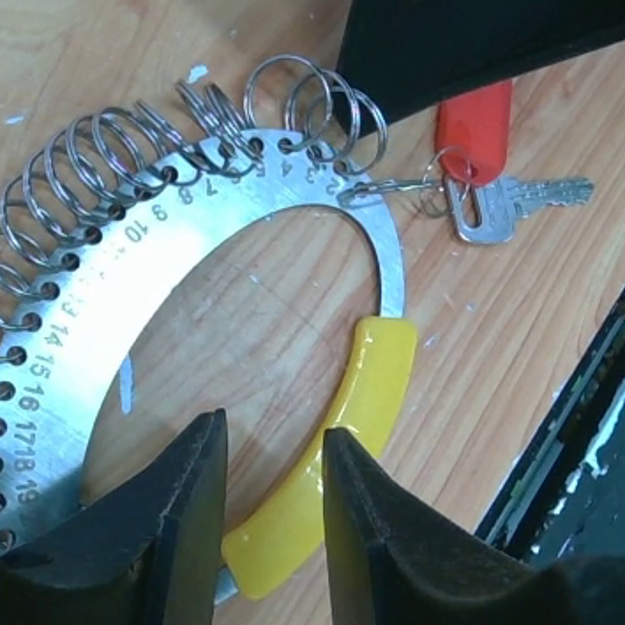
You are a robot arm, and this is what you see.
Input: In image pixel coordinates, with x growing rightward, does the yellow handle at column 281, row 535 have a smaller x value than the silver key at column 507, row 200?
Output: yes
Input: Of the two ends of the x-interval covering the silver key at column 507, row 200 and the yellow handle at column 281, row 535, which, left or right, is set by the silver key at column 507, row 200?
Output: right
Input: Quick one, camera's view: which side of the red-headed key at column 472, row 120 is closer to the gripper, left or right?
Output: left
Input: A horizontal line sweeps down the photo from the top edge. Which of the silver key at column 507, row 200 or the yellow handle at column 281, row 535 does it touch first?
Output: the silver key
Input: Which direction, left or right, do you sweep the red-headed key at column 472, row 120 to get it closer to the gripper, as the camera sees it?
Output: left
